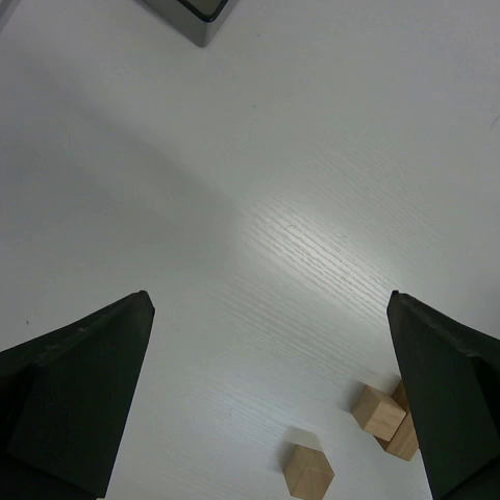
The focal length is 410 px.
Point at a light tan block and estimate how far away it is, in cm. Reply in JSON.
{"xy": [378, 414], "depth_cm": 34.2}
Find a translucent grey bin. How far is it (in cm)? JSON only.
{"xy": [197, 20], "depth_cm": 23.6}
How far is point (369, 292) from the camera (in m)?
0.352
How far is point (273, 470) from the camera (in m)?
0.358
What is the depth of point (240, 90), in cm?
30.1
